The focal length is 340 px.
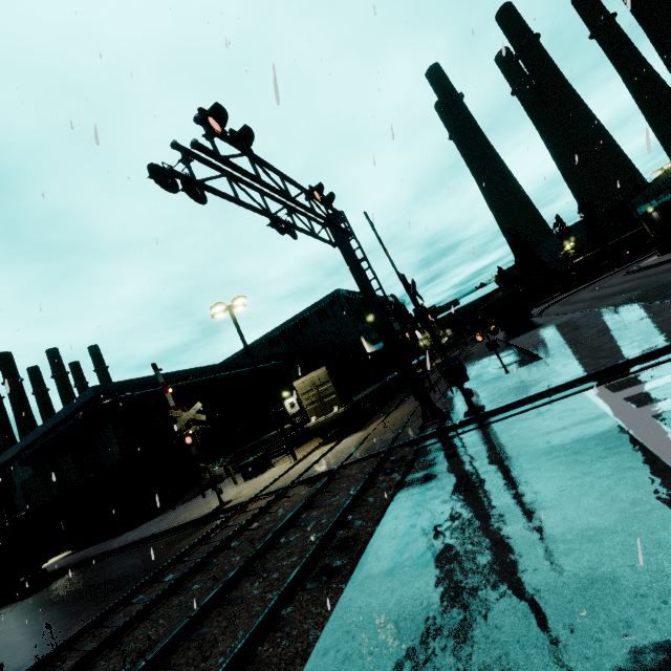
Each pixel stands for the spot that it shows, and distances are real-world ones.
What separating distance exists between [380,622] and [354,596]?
2.76 ft

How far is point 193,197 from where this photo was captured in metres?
7.57

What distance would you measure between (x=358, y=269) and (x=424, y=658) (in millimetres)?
11173

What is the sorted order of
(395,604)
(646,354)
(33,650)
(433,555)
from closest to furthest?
(395,604)
(433,555)
(646,354)
(33,650)

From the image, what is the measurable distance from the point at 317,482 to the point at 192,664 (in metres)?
7.59

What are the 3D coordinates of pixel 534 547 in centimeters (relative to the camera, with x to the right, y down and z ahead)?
(252, 269, 425)

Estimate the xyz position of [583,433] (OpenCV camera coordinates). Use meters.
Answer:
(4.88, 1.93, 6.61)

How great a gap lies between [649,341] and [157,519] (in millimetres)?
27220

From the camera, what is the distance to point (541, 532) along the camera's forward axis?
14.7 ft

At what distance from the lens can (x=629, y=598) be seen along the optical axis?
3082 mm

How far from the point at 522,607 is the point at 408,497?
4.15 m

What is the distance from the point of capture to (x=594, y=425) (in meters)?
6.73

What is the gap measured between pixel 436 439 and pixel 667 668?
828 cm

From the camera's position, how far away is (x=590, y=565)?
361 cm

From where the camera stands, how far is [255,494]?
14.2m

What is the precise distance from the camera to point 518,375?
13180mm

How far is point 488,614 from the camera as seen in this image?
362 centimetres

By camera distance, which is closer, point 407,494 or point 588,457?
point 588,457

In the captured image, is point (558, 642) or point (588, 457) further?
point (588, 457)

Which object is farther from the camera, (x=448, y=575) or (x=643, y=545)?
(x=448, y=575)

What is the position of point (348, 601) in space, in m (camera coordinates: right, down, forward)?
(0.19, 3.93, 4.96)

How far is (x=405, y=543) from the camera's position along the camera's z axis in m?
5.76

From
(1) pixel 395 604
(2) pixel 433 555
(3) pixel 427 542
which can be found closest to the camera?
(1) pixel 395 604
